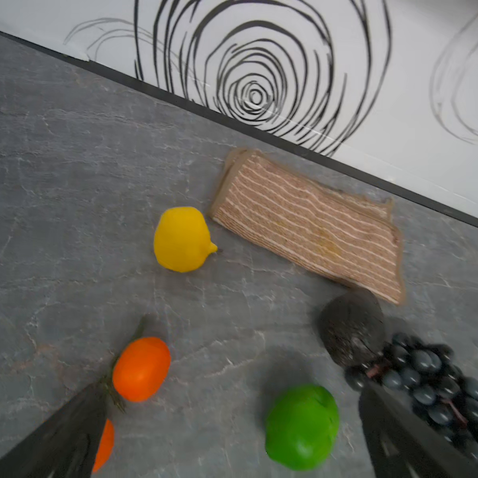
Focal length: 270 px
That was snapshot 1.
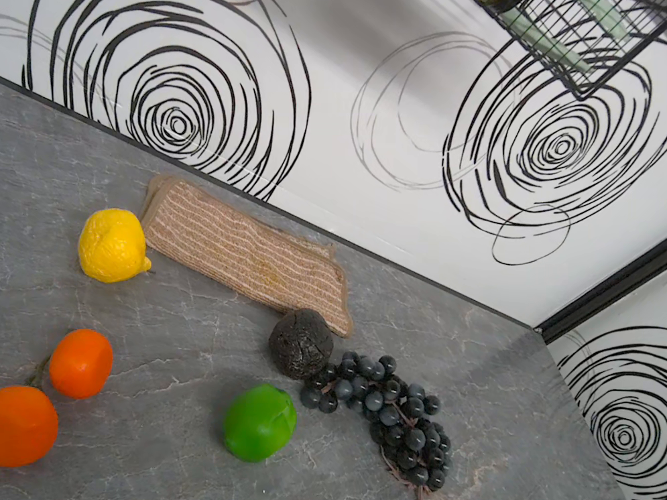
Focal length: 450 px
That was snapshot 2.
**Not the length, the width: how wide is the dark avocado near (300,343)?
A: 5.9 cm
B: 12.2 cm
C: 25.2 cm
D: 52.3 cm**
A

